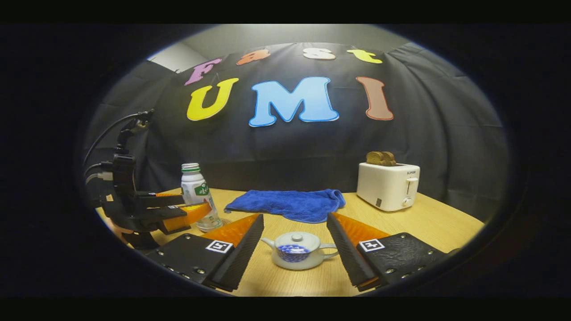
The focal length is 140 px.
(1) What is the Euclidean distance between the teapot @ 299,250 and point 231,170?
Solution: About 0.496 m.
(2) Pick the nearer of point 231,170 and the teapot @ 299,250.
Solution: The teapot @ 299,250.
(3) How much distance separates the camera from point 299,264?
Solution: About 0.141 m.
